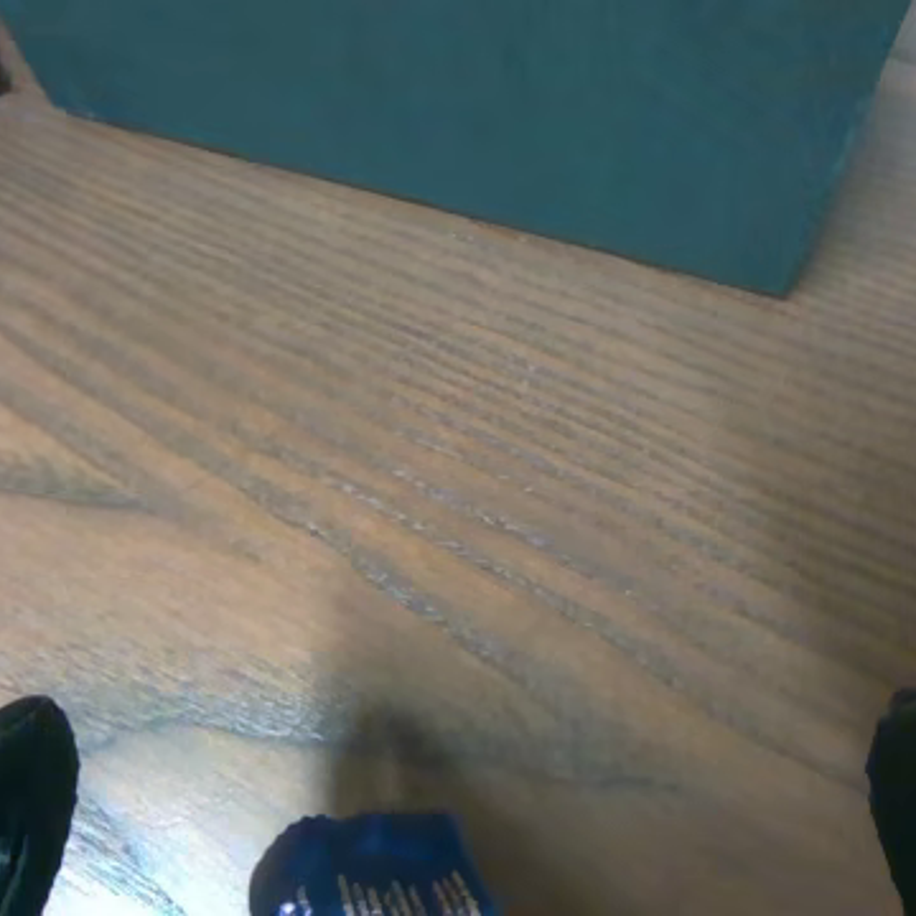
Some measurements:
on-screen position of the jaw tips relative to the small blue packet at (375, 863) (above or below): Above.
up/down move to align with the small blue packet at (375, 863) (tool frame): 0.03 metres down.
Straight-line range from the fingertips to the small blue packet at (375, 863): 0.04 metres.
